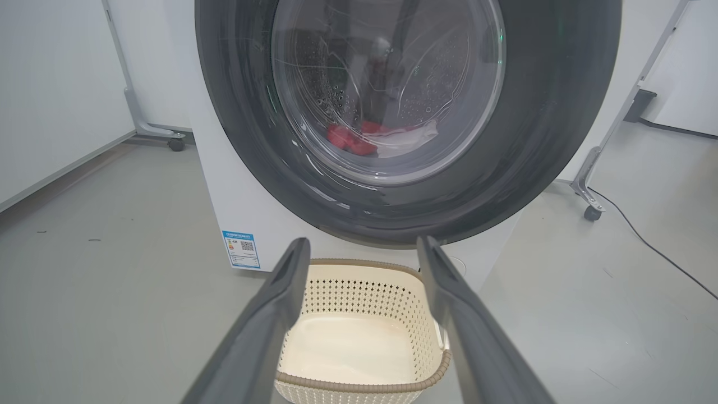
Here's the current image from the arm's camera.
**Question:** Figure out whether the spot at pixel (61, 90) or the spot at pixel (373, 225) is nearer the camera. Return JSON.
**Answer:** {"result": "spot at pixel (373, 225)"}

**Question:** closer to camera: the spot at pixel (178, 363) or the spot at pixel (278, 96)? Return JSON.
**Answer:** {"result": "spot at pixel (278, 96)"}

**Question:** The spot at pixel (594, 107) vs the spot at pixel (80, 203), which is nearer the lens? Return JSON.
**Answer:** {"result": "spot at pixel (594, 107)"}

